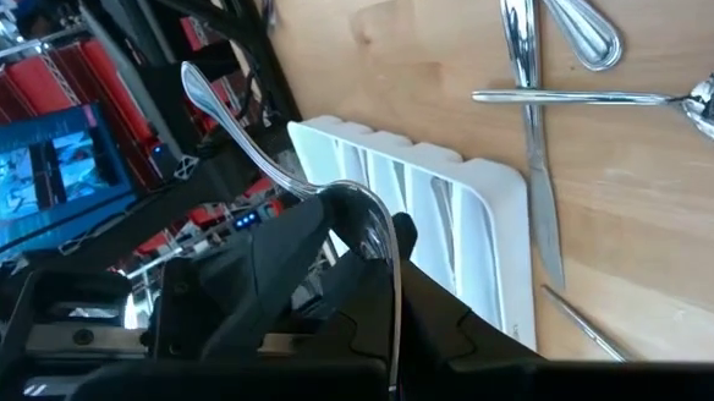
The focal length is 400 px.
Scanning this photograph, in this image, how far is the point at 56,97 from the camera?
1883mm

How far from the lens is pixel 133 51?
2.902 feet

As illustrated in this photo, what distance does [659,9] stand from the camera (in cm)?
15.9

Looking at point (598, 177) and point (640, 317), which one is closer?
point (598, 177)

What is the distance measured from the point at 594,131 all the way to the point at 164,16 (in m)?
0.86

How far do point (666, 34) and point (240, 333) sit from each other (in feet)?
0.67

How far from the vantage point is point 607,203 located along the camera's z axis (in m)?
0.22

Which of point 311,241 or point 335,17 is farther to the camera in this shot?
point 335,17

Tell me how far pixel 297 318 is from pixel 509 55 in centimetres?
18.7

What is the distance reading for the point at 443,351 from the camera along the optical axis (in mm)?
61

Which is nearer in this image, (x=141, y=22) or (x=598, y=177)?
(x=598, y=177)

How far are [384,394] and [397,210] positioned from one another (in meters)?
0.39

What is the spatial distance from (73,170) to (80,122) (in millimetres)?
291

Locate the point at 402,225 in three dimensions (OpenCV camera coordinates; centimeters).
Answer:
(1.6, 0.9, 13.6)

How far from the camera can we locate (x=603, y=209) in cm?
22.9

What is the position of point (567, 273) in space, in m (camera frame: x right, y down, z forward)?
(0.151, 0.052, 0.280)

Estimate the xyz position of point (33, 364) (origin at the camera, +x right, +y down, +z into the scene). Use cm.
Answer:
(-10.6, 5.4, 12.8)

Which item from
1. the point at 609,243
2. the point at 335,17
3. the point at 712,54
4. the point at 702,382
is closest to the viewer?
the point at 702,382

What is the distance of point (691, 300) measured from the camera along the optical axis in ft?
0.69

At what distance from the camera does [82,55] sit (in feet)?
6.29

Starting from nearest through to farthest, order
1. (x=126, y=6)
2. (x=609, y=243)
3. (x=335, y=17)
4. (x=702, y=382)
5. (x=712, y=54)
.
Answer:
(x=702, y=382) → (x=712, y=54) → (x=609, y=243) → (x=335, y=17) → (x=126, y=6)

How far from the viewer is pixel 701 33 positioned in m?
0.15
